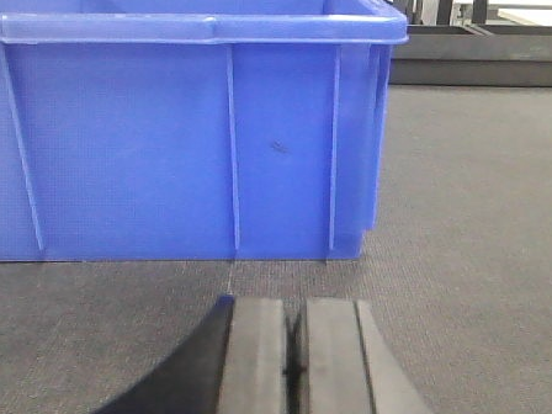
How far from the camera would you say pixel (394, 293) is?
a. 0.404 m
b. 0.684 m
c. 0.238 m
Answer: a. 0.404 m
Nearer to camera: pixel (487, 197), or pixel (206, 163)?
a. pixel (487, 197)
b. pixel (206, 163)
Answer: b. pixel (206, 163)
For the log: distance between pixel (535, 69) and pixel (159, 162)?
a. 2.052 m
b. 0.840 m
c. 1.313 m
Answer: b. 0.840 m
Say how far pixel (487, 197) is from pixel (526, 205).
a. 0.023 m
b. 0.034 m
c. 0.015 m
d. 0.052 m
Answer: b. 0.034 m
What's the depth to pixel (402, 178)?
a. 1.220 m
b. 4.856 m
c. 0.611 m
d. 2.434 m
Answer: c. 0.611 m
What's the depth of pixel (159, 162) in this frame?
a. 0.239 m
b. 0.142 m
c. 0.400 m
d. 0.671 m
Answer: c. 0.400 m
